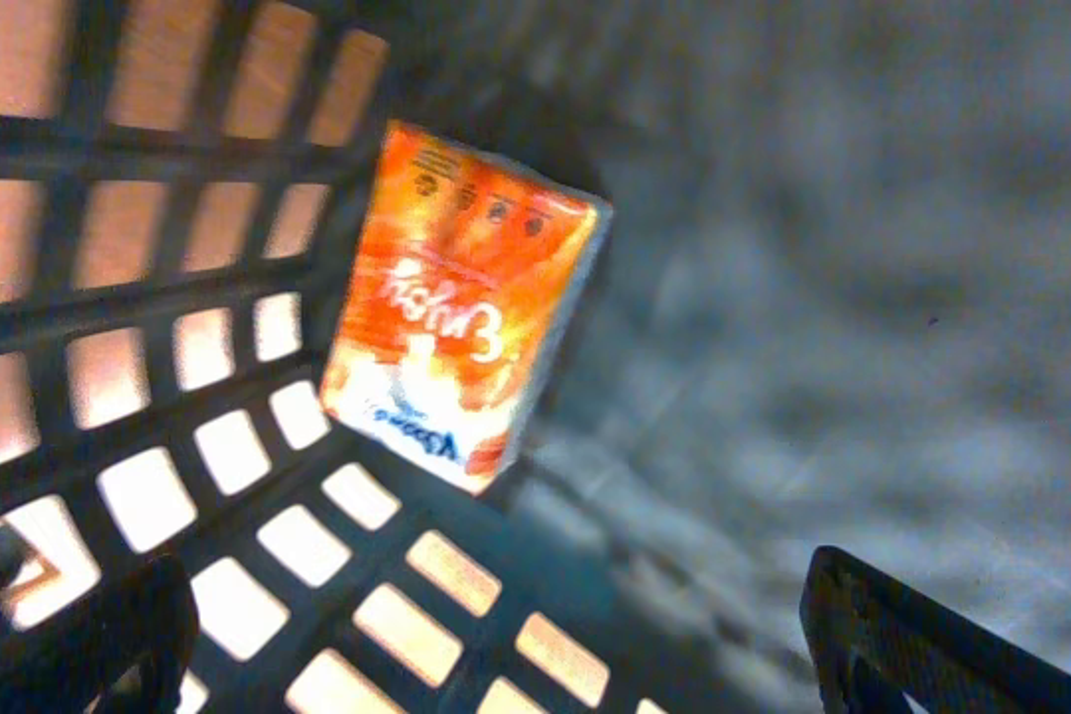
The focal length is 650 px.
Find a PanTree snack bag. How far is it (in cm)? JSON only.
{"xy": [482, 237], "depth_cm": 13.3}
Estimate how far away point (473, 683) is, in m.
0.149
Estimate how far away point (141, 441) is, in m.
0.135
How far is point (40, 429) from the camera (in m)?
0.118
